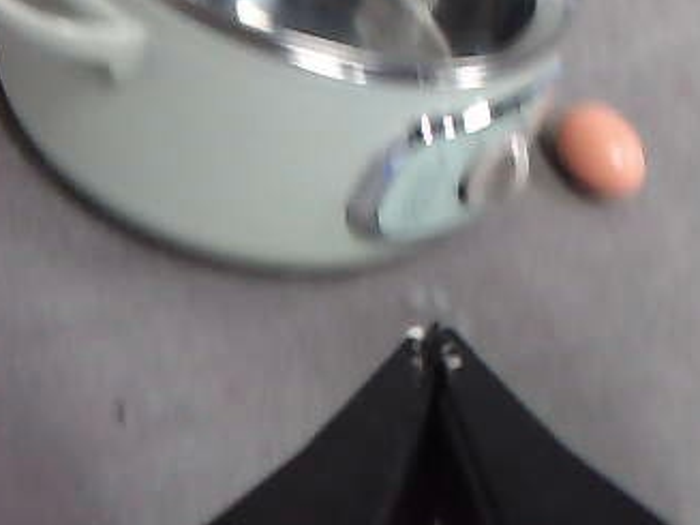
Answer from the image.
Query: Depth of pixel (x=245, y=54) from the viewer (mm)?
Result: 328 millimetres
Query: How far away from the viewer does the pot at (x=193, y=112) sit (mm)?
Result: 352 millimetres
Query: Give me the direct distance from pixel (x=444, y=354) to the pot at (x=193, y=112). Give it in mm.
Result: 247 millimetres
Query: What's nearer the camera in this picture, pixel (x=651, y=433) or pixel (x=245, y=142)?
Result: Pixel (x=245, y=142)
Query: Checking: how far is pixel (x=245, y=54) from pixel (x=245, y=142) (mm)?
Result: 39 millimetres
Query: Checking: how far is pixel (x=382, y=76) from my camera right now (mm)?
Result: 335 millimetres
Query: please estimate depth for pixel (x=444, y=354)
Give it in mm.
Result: 123 millimetres
